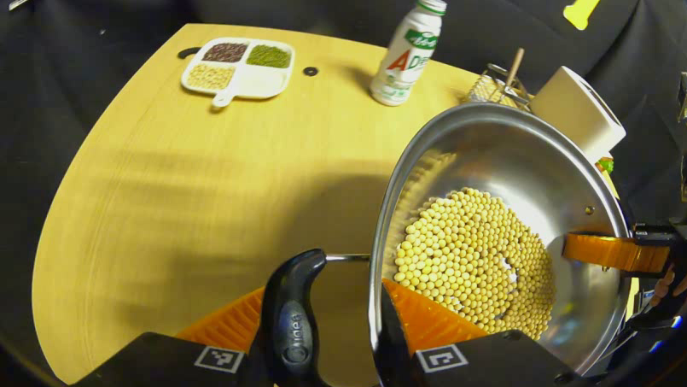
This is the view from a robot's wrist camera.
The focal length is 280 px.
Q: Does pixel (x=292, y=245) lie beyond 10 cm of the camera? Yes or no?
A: yes
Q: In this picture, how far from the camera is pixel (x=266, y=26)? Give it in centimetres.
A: 46.6 cm
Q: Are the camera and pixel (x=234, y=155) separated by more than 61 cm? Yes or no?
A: no
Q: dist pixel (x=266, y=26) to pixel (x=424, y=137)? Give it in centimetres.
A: 52.8 cm
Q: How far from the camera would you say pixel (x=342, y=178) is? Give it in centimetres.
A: 31.1 cm
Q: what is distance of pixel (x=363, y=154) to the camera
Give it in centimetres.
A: 33.8 cm
